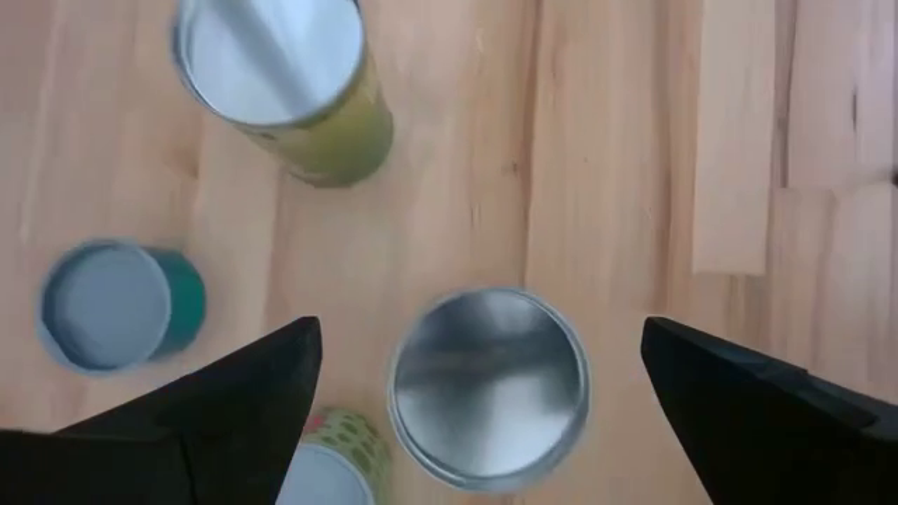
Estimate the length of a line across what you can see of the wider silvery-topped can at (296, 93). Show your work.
Physical size ≈ 6.8 cm
Edge pixels: (192, 93), (379, 93)
Apparent size = 379 − 192 = 187 px
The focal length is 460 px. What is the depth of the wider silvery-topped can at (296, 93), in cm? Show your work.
Depth = focal length × physical size ÷ apparent size = 460 × 6.8 ÷ 187 = 16.7 cm
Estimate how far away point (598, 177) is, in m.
0.255
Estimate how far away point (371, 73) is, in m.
0.178
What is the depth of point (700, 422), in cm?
8.7
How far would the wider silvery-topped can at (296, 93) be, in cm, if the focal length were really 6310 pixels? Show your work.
Depth = focal length × physical size ÷ apparent size = 6310 × 6.8 ÷ 187 = 229.5 cm
